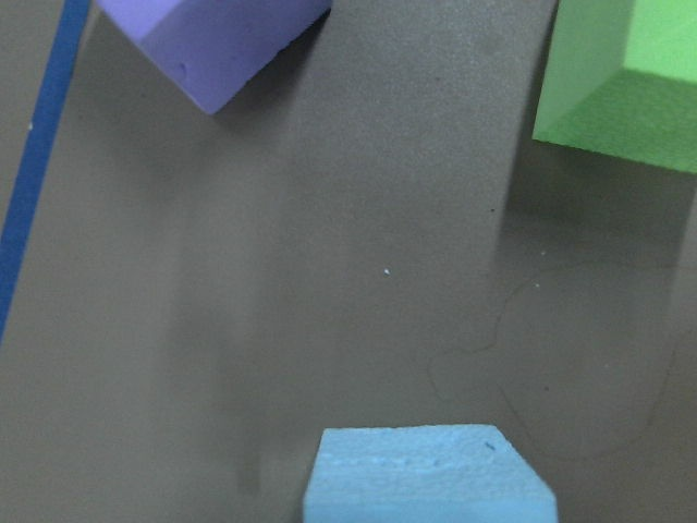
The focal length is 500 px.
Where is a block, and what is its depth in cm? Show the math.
Pixel: (447, 473)
Edges: (313, 473), (535, 473)
Apparent span = 535 − 313 = 222 px
Actual span ≈ 5.8 cm
Depth = focal length × actual span / apparent span = 500 × 5.8 / 222 = 13.1 cm
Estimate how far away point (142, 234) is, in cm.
17.8
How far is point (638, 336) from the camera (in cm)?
17.3
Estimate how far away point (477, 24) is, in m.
0.177
